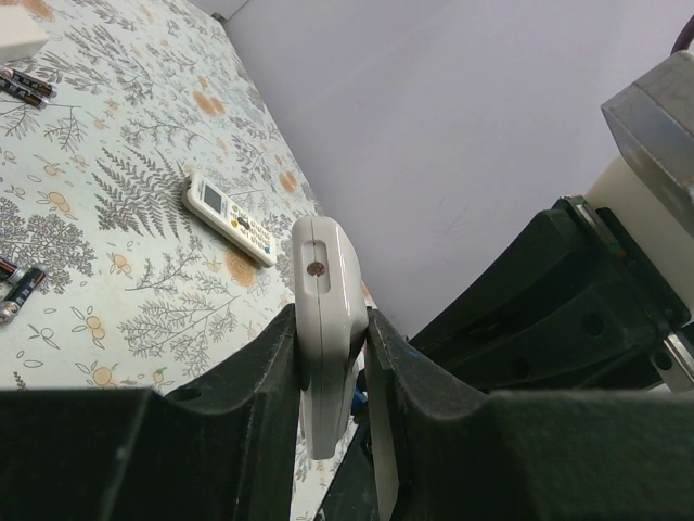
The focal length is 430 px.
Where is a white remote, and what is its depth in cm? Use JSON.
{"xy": [203, 200], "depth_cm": 42.2}
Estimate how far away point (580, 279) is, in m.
0.156
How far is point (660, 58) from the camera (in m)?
0.667
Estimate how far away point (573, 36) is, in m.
0.699
